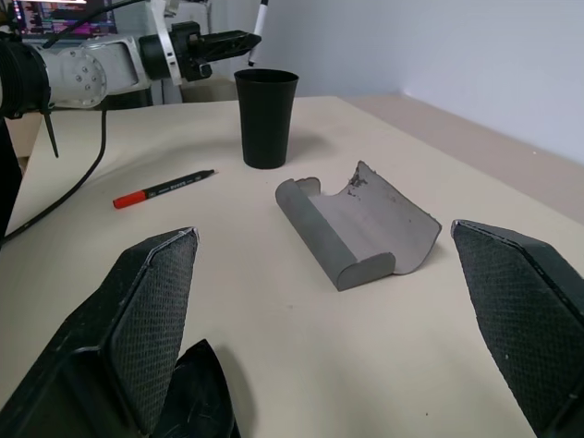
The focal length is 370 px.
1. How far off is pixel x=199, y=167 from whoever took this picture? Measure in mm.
492 millimeters, roughly.
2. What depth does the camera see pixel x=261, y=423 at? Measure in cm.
Close to 20.9 centimeters.
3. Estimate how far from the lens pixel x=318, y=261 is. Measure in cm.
32.8 centimeters.
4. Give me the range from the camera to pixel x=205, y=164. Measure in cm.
I'd say 50.5 centimeters.
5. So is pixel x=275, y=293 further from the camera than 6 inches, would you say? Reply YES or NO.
YES
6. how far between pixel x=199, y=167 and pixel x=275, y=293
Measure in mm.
It comes to 259 millimeters.
